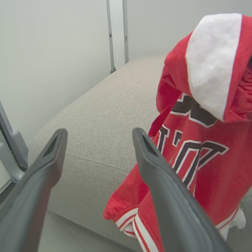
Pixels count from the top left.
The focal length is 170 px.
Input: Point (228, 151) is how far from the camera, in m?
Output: 0.171
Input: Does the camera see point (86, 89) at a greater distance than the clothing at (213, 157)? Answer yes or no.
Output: yes
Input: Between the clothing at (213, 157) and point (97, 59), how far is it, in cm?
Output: 126.8
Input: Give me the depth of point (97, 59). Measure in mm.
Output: 1283
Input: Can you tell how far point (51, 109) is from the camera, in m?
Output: 0.864
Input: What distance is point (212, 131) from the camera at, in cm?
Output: 17.1
